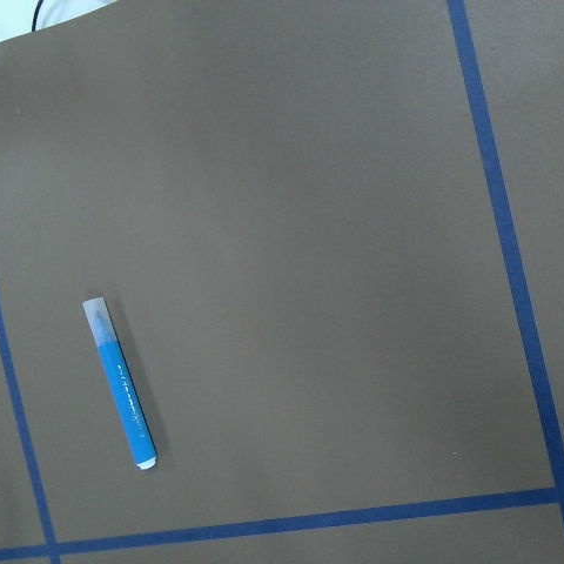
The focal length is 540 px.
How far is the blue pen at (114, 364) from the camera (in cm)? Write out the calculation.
Physical size ≈ 13.3 cm
Edges: (92, 298), (149, 468)
Size in the image = √((149 − 92)² + (468 − 298)²) = 179 px
Depth = focal length × physical size ÷ size in the image = 540 × 13.3 ÷ 179 = 40.1 cm
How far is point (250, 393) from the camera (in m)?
0.39
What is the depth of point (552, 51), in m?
0.33
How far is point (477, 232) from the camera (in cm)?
34.3
